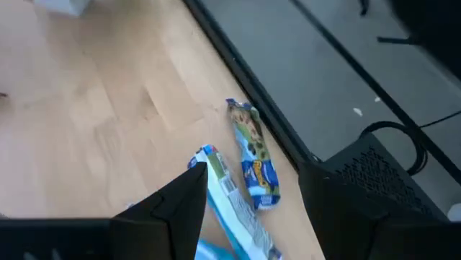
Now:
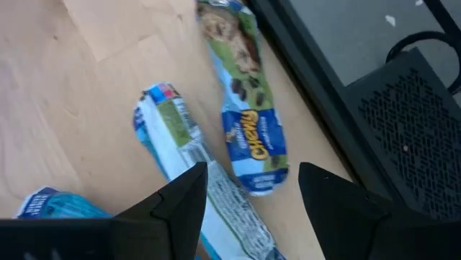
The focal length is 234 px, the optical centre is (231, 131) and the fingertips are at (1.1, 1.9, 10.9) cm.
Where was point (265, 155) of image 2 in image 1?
[266, 185]
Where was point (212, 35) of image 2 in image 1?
[237, 120]
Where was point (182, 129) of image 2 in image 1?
[221, 169]
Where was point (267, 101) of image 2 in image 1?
[267, 156]
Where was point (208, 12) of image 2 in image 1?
[235, 109]
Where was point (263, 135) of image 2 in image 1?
[264, 174]
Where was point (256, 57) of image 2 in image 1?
[260, 132]
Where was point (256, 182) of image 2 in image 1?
[262, 200]
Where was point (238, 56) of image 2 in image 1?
[251, 132]
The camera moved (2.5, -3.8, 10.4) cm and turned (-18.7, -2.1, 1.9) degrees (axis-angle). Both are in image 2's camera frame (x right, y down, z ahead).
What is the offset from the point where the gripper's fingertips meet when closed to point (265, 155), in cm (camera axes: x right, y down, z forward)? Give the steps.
In image 1: (266, 185)
Lens distortion: small
With the camera's turn undone = (266, 185) rotated by (18.7, 2.1, -1.9) degrees = (275, 106)
Shift in y = 106 - 155 = -49 px
Pixels from centre = 106 - 131 = -25 px
Depth = (focal length × move down - pixels from centre × move ahead) / shift = (234 × (-3.8) - (-25) × 10.4) / (-49) = (-889.2 - (-260)) / (-49) = -629.2 / (-49) = 12.8 cm
Right of the camera = (x - centre x) × depth / focal length = (265 - 231) × 12.8 / 234 = 1.9 cm
Down from the camera = (y - centre y) × depth / focal length = (155 - 131) × 12.8 / 234 = 1.3 cm
From the fingertips = (right, down, depth) - fingertips = (1.9, 1.3, 12.8) - (1.1, 1.9, 10.9) = (0.8, -0.6, 1.9) cm
If I closed now, would that point be between the fingertips? no
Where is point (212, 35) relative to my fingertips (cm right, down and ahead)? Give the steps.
In image 1: (237, 120)
Lens distortion: small
With the camera's turn undone = (237, 120) rotated by (18.7, 2.1, -1.9) degrees = (245, 39)
Shift in x = 245 - 212 = 33 px
Pixels from centre = 245 - 231 = 14 px
Depth = (focal length × move right - pixels from centre × move ahead) / shift = (234 × 2.5 - 14 × 10.4) / 33 = (585 - 145.6) / 33 = 439.4 / 33 = 13.3 cm
Right of the camera = (x - centre x) × depth / focal length = (212 - 231) × 13.3 / 234 = -1.1 cm
Down from the camera = (y - centre y) × depth / focal length = (35 - 131) × 13.3 / 234 = -5.5 cm
From the fingertips = (right, down, depth) - fingertips = (-1.1, -5.5, 13.3) - (1.1, 1.9, 10.9) = (-2.2, -7.4, 2.4) cm
If I closed now, would that point be between the fingertips? no
